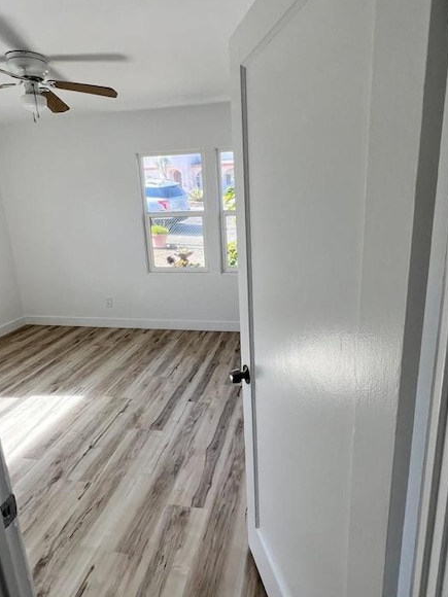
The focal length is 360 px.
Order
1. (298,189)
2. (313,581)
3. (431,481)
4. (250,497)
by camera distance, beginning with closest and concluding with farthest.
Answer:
(431,481), (298,189), (313,581), (250,497)

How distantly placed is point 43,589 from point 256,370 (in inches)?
51.3

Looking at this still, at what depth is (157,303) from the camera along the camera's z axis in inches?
169

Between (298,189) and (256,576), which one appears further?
(256,576)

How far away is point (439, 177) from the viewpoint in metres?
0.46

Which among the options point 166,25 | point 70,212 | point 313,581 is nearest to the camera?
point 313,581

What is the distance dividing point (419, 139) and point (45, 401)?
10.4 ft

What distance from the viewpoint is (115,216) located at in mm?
4097

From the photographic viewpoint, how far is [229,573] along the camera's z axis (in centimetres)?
155

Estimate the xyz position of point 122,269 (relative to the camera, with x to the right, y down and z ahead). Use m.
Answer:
(-1.19, -0.35, 4.28)

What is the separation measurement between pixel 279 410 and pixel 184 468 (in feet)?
4.29

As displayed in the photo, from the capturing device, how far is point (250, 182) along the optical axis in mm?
1094

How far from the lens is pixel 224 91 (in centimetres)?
314

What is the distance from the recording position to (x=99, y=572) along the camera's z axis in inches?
63.2

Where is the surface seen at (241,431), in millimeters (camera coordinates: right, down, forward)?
(123, 893, 2453)

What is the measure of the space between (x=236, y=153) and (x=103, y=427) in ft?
7.07

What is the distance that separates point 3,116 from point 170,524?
4.11 metres

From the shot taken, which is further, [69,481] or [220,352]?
[220,352]

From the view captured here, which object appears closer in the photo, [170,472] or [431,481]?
[431,481]

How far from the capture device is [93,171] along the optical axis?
158 inches

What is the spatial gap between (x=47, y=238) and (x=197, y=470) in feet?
11.2

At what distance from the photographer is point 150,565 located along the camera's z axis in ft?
5.29

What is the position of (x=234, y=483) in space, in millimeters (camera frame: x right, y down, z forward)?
(62, 1018, 2027)
